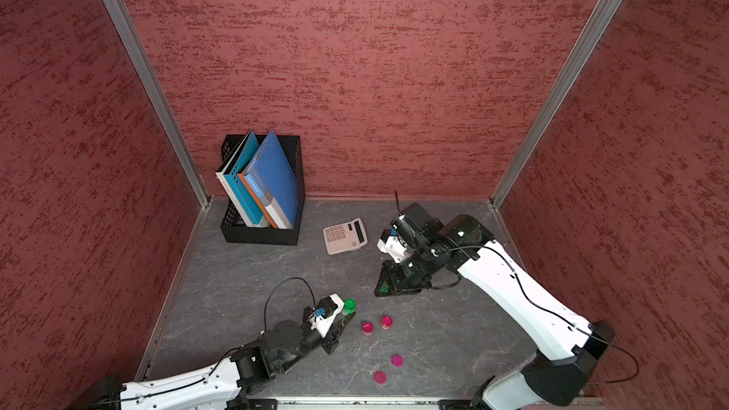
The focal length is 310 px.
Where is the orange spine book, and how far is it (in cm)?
(242, 176), 87.9 cm
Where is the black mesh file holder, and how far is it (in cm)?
(234, 224), 113.7 cm
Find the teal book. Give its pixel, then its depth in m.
(249, 146), 0.963 m
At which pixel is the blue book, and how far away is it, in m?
(272, 177), 1.063 m
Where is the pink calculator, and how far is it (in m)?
(344, 237), 1.091 m
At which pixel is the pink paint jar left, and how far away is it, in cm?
(367, 328), 88.0 cm
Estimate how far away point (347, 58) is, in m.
0.85
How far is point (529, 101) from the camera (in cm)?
95.2
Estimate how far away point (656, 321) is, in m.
0.65
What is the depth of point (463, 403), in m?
0.77
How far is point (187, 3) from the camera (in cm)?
75.4
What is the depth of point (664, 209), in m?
0.63
